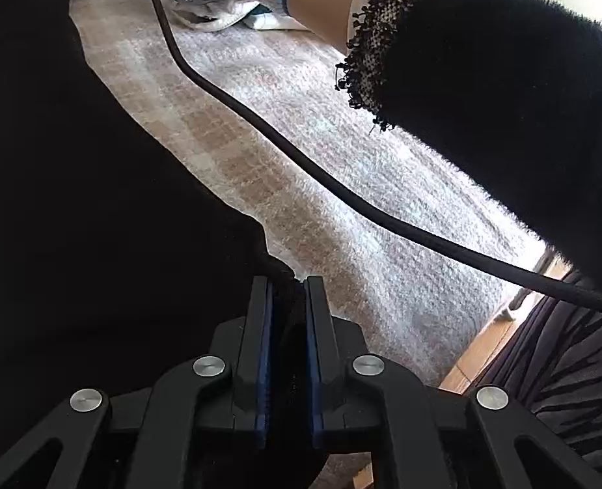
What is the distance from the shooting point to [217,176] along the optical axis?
7.45 inches

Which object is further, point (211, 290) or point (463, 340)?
point (463, 340)

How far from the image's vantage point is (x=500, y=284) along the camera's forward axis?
221 millimetres

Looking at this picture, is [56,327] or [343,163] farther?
[343,163]

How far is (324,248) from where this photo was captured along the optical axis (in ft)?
0.613

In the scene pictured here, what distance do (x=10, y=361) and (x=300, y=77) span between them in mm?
253

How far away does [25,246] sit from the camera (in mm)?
120

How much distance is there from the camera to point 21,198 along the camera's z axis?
0.422 ft

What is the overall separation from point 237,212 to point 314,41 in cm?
22.6

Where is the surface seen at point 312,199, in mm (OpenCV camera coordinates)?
(6, -23, 202)

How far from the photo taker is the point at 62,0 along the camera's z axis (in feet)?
0.689

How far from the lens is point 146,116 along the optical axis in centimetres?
19.4

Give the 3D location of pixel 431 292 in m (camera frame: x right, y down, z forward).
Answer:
(0.066, 0.026, 0.197)

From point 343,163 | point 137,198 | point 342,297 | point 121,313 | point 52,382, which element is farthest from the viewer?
point 343,163

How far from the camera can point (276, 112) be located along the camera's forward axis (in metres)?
0.236

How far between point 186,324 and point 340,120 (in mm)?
179

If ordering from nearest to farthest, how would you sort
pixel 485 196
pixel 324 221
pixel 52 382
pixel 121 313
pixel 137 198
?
1. pixel 52 382
2. pixel 121 313
3. pixel 137 198
4. pixel 324 221
5. pixel 485 196

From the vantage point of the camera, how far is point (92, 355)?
11.3 centimetres

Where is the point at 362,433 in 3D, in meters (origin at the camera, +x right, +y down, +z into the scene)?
(0.011, 0.035, 0.068)

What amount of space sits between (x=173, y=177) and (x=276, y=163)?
0.206ft

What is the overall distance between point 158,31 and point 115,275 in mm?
204

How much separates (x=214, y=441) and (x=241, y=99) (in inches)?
8.16

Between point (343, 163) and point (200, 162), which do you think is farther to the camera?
point (343, 163)
